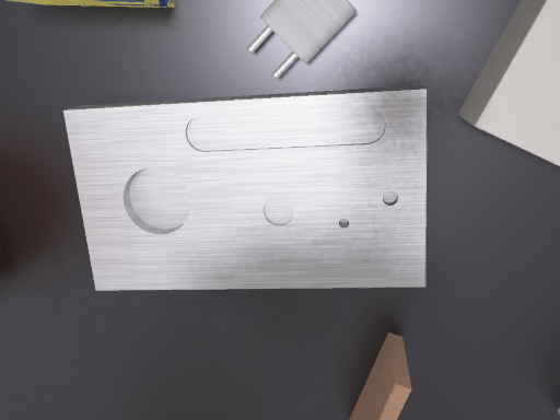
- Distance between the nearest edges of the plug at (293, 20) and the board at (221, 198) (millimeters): 9
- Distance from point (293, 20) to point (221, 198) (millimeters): 104
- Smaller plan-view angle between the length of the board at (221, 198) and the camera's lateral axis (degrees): 4
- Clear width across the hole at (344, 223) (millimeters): 6
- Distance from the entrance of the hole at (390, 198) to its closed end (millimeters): 6
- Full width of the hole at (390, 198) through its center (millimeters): 8
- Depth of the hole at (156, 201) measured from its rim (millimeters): 10
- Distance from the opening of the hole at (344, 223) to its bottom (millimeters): 10
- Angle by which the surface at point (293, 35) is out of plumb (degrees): 90
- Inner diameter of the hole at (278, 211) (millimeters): 17
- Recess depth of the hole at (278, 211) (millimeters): 3
